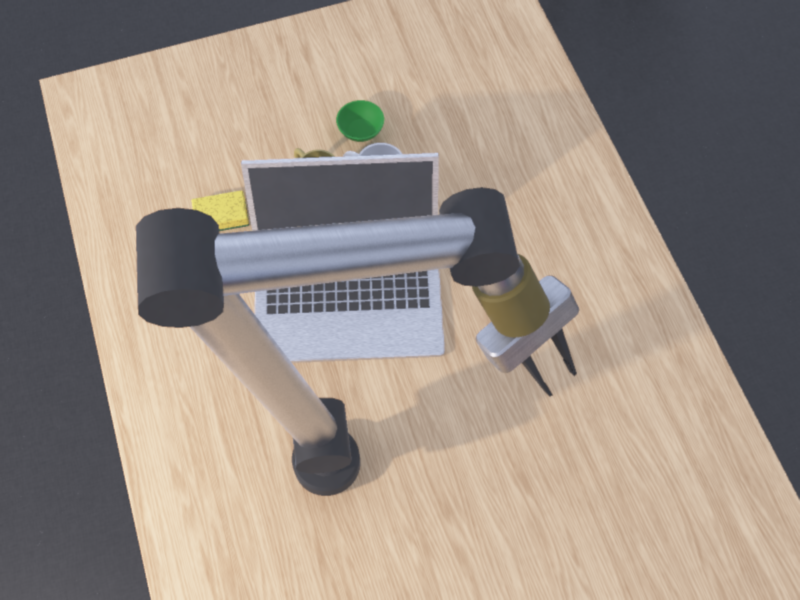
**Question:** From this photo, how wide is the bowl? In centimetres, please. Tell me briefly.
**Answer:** About 8 cm.

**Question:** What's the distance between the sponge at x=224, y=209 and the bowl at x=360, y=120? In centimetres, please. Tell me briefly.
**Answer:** Roughly 30 cm.

